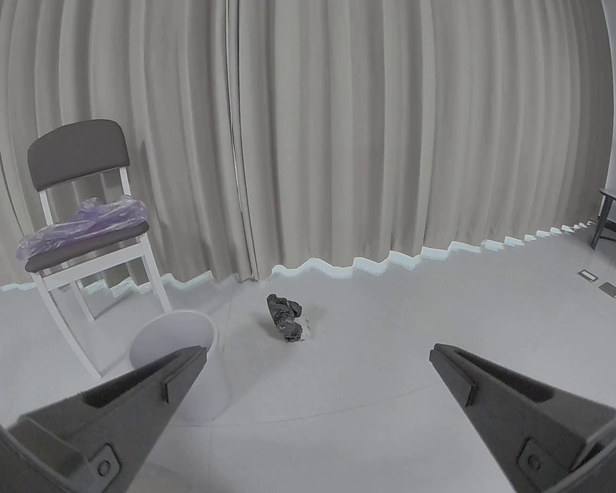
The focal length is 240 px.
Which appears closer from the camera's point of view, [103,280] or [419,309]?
[419,309]

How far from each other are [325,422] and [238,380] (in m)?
0.28

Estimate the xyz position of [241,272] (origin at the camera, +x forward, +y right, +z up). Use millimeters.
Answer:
(1086, -307, -119)

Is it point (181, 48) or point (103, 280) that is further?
point (103, 280)

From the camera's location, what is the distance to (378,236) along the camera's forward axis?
3.647ft

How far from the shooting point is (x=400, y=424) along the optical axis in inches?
19.80

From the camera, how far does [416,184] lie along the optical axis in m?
1.04

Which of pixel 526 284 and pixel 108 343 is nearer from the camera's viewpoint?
pixel 108 343

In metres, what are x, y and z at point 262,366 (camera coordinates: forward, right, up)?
(0.708, -0.142, -0.376)

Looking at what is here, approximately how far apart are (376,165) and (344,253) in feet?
1.40

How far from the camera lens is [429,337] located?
75.3cm

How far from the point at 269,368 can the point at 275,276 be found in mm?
533

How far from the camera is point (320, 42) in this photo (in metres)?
0.77

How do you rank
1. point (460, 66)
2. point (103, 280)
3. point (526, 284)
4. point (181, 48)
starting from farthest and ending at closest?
point (103, 280) > point (526, 284) > point (460, 66) > point (181, 48)

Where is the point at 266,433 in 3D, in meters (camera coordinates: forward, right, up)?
(0.512, -0.105, -0.466)

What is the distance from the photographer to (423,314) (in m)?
0.86

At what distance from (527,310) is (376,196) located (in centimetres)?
83.5

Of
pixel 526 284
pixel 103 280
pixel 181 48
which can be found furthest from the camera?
pixel 103 280

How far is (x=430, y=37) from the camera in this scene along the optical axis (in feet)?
2.45

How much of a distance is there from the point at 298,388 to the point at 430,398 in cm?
36.8

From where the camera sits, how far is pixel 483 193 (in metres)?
1.11

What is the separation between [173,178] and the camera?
36.84 inches

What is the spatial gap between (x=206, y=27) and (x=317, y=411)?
1406 millimetres
